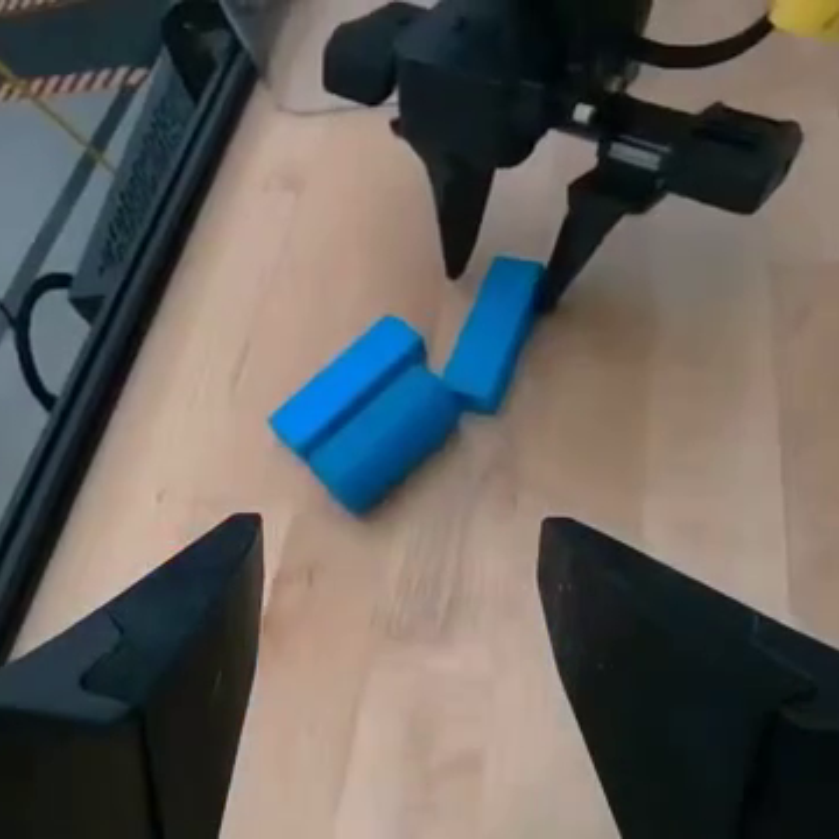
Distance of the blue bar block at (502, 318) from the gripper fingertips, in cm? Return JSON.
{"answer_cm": 23.8}
